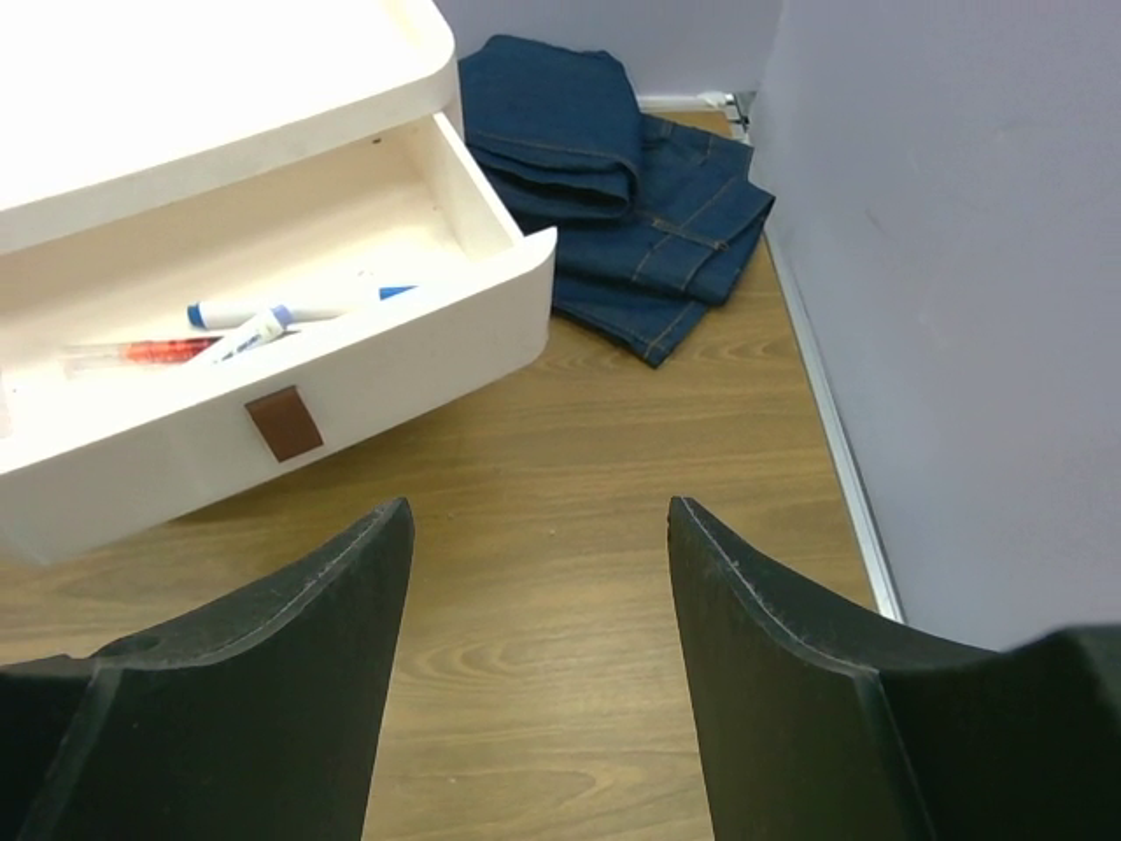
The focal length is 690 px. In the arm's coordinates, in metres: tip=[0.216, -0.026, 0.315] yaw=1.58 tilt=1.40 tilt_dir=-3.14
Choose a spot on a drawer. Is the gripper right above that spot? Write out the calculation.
Drawer: pixel (111, 451)
Going straight down, the gripper lands at: (540, 711)
Offset right in the image ≈ -0.156 m
Offset up in the image ≈ 0.060 m
Image right, in the arm's axes = (cos(yaw), sin(yaw)) = (cos(1.58), sin(1.58)) = (-0.009, 1.000)
Image up, in the arm's axes = (-sin(yaw), cos(yaw)) = (-1.000, -0.009)
Move = offset right × image right + offset up × image up = -0.156 × (-0.009, 1.000) + 0.060 × (-1.000, -0.009) = (-0.059, -0.157) m
Target = tip + move = (0.216, -0.026) + (-0.059, -0.157) = (0.157, -0.183) m
Length of the move = √((-0.059)² + (-0.157)²) = 0.168 m
Lined up (within 0.02 m)? 0.168 ≥ 0.02, so no
